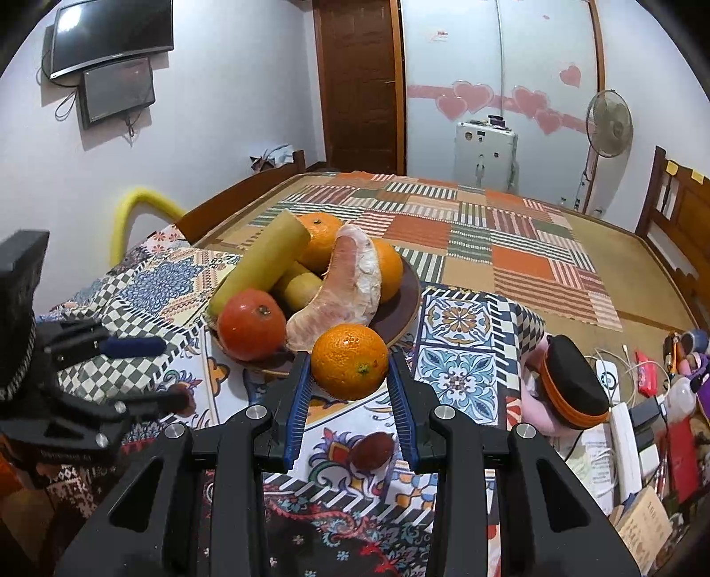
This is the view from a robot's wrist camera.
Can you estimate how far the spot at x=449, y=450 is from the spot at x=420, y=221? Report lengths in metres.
The estimated distance from the spot at x=449, y=450 to the spot at x=420, y=221 is 0.8 metres.
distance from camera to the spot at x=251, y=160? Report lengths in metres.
From where the picture was taken, the spot at x=251, y=160 is about 1.8 metres away.
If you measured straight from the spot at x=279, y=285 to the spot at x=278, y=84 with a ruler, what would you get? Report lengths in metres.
The real-world distance between the spot at x=279, y=285 and the spot at x=278, y=84 is approximately 2.4 metres.
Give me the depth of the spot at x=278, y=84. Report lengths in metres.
The spot at x=278, y=84 sits 1.8 metres from the camera.
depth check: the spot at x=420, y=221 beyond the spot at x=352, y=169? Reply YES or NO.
NO
